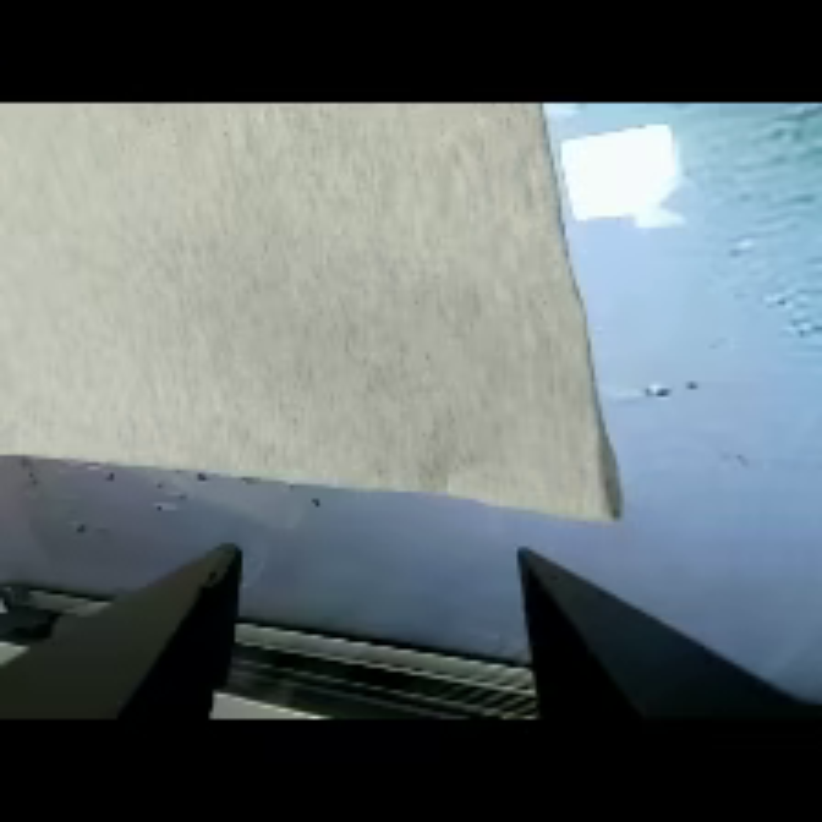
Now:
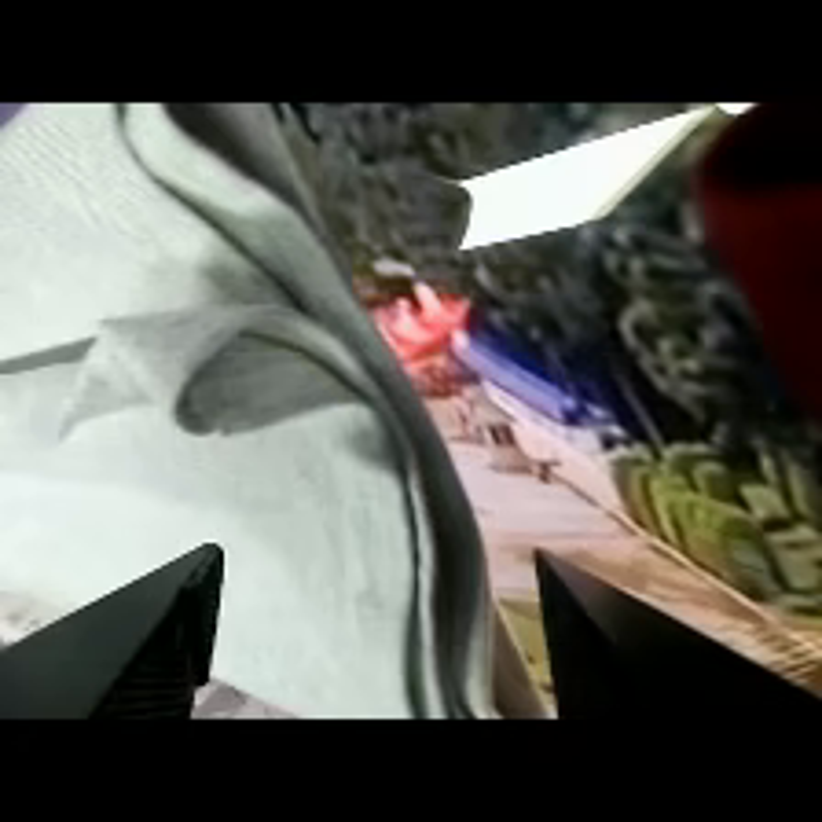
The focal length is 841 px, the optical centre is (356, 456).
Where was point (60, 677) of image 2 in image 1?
on the gripper
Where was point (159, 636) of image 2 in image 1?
on the gripper
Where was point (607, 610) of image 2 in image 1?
on the gripper
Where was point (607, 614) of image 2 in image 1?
on the gripper
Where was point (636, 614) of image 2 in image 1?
on the gripper
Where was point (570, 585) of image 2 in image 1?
on the gripper
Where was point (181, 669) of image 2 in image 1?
on the gripper
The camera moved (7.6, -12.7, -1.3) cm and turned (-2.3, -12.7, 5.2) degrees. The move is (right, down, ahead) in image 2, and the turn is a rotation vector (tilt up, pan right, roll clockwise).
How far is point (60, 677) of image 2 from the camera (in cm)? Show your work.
Match in image 1: it moves with the camera, so can't triangulate
Depth by eye ~ 10.6 cm
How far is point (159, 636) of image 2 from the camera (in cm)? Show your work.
Match in image 1: it moves with the camera, so can't triangulate
Depth by eye ~ 13.1 cm
